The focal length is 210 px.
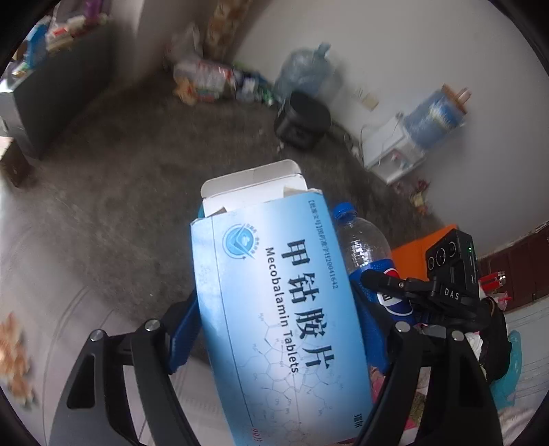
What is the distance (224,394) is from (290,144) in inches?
40.47

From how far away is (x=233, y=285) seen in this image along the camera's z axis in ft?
0.324

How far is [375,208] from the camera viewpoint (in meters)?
1.097

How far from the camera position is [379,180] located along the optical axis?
123.6 centimetres

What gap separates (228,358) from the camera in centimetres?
8.7

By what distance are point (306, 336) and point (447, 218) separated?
6.842ft

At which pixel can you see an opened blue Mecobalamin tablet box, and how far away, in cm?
[275, 298], 9.5 cm

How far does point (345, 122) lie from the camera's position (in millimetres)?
1245

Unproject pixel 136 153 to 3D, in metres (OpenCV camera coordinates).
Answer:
(-0.519, -0.282, 0.630)

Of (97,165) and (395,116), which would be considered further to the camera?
(395,116)

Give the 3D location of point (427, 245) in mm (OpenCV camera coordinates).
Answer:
(727, 75, 815)

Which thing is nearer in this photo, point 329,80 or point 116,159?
point 116,159

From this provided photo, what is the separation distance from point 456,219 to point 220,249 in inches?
85.27

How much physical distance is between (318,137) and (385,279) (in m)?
0.865

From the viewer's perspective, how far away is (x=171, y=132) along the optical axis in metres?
0.728

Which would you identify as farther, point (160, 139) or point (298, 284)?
point (160, 139)

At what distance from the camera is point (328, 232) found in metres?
0.103

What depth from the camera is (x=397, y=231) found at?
3.706 feet
